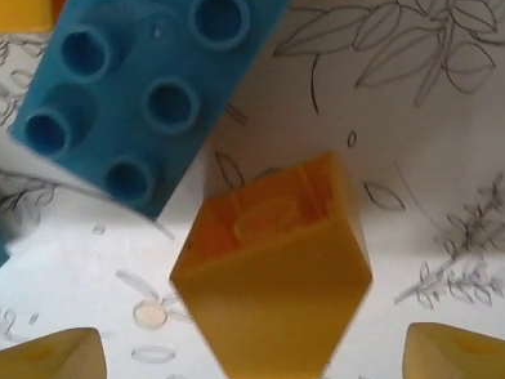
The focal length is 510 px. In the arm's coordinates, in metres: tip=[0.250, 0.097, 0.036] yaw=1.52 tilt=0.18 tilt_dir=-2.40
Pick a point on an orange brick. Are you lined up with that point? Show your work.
Orange brick: pixel (269, 288)
Spot straight below the gripper: (254, 348)
Gap right in the image ≈ 0.003 m
Gap up in the image ≈ 0.017 m
Image right, in the arm's axes = (cos(yaw), sin(yaw)) = (cos(1.52), sin(1.52)) = (0.051, 0.999)
Image up, in the arm's axes = (-sin(yaw), cos(yaw)) = (-0.999, 0.051)
Move = gap right × image right + gap up × image up = 0.003 × (0.051, 0.999) + 0.017 × (-0.999, 0.051) = (-0.017, 0.004) m
Target = tip + move = (0.250, 0.097) + (-0.017, 0.004) = (0.233, 0.101) m
Distance to move = √((-0.017)² + 0.004²) = 0.017 m
Lined up (within 0.02 m)? 0.017 < 0.02, so yes
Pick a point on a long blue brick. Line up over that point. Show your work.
Long blue brick: pixel (170, 29)
Spot straight below the gripper: (254, 348)
Gap right in the image ≈ -0.013 m
Gap up in the image ≈ 0.057 m
Image right, in the arm's axes = (cos(yaw), sin(yaw)) = (cos(1.52), sin(1.52)) = (0.051, 0.999)
Image up, in the arm's axes = (-sin(yaw), cos(yaw)) = (-0.999, 0.051)
Move = gap right × image right + gap up × image up = -0.013 × (0.051, 0.999) + 0.057 × (-0.999, 0.051) = (-0.058, -0.010) m
Target = tip + move = (0.250, 0.097) + (-0.058, -0.010) = (0.192, 0.087) m
Distance to move = √((-0.058)² + (-0.010)²) = 0.059 m
Lined up to begin with (within 0.02 m)? 0.059 ≥ 0.02, so no
